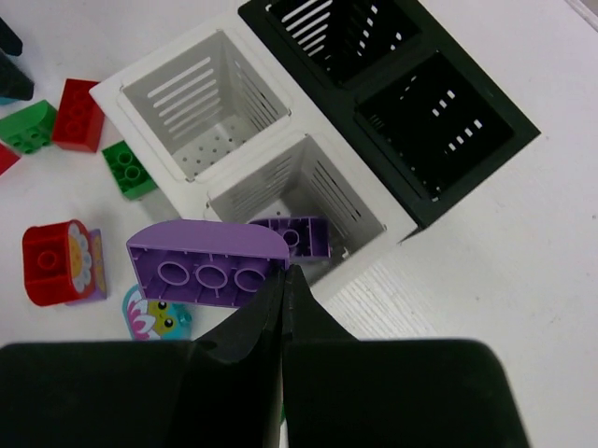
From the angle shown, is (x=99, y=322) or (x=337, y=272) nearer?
(x=337, y=272)

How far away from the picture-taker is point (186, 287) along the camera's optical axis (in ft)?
0.503

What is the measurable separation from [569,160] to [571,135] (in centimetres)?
2.8

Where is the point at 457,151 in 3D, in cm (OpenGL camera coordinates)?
(12.6, 6.0, -29.5)

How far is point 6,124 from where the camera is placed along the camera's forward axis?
31.7 centimetres

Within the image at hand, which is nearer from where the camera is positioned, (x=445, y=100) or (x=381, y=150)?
(x=381, y=150)

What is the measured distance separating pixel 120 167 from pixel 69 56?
139mm

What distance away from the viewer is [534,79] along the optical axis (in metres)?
0.398

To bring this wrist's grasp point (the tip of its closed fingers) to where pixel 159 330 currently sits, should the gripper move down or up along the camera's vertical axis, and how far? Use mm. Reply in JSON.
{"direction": "down", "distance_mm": 63}

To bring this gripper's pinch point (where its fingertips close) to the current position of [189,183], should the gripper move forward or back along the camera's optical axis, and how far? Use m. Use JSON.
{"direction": "forward", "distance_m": 0.065}

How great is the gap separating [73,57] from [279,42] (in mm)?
256

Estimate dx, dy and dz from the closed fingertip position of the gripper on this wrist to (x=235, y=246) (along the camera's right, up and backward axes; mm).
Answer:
(-19, 12, 11)

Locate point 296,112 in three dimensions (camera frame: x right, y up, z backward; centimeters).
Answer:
(-0.3, 7.1, -22.9)

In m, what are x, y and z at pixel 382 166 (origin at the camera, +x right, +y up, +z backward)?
(0.050, 0.037, -0.225)

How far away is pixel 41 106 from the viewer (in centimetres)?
32.3

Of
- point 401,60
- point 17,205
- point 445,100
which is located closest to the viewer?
point 401,60

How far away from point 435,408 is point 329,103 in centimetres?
22.2

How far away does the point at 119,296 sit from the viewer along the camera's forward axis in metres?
0.323

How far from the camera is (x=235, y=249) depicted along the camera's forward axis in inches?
5.38

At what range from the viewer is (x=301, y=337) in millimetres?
78

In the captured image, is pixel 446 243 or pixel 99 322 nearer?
pixel 99 322

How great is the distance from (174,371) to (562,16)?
557 mm

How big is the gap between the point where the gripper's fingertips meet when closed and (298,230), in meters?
0.131

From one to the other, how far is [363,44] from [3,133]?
1.045ft

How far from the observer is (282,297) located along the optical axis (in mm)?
108

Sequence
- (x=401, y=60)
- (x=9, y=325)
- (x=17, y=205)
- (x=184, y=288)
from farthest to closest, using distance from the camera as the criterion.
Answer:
(x=17, y=205) → (x=9, y=325) → (x=401, y=60) → (x=184, y=288)

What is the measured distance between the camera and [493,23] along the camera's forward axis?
410 mm
